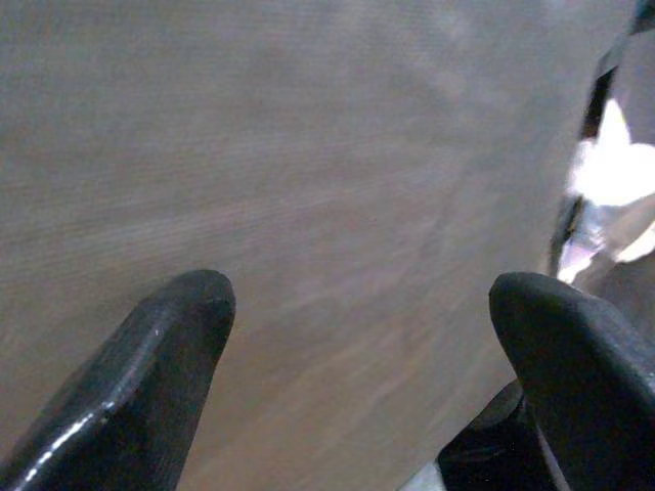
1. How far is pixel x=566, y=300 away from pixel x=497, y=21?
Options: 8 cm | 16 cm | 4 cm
16 cm
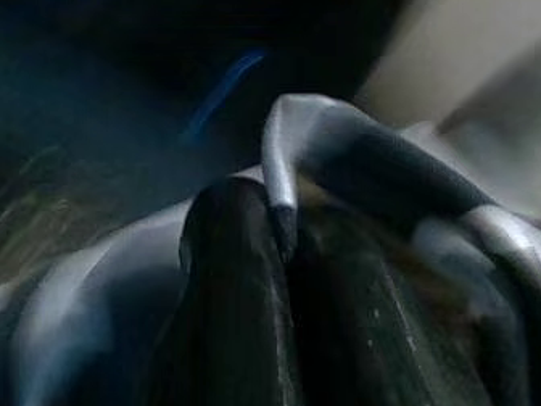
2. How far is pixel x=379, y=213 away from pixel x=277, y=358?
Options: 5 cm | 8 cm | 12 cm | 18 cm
5 cm
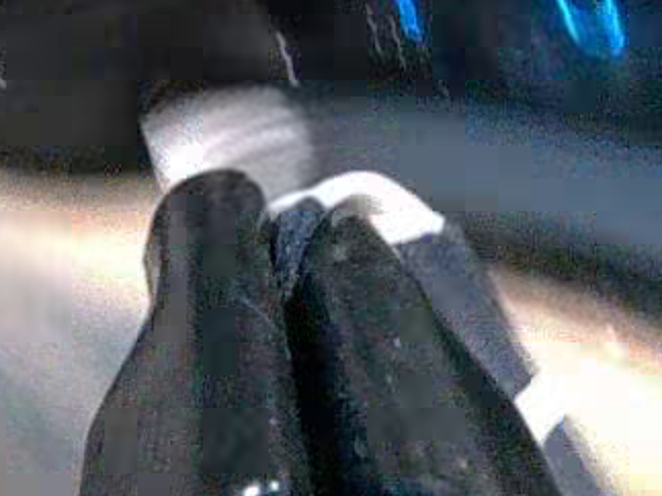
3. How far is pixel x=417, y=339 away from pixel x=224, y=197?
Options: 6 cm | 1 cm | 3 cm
3 cm
